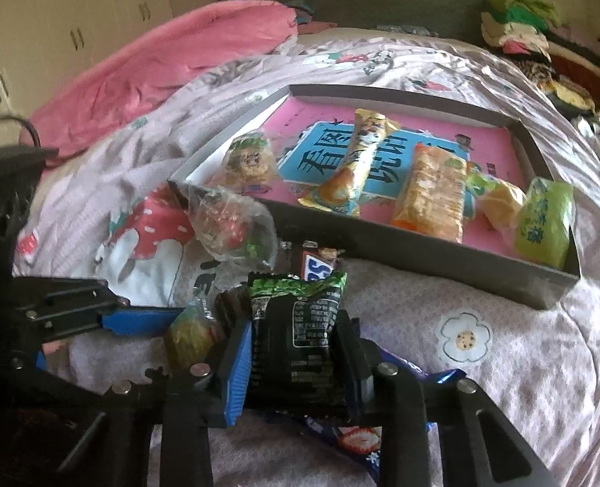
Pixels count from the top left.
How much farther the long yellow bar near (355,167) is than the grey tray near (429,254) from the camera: 38 mm.
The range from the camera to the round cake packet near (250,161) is 197 mm.
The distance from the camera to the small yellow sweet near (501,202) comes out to 139 mm.
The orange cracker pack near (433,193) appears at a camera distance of 152 mm.
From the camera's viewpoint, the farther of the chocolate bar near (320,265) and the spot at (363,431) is the chocolate bar near (320,265).
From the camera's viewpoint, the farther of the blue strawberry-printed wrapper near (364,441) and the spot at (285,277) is the spot at (285,277).
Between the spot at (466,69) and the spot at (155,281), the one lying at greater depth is the spot at (466,69).
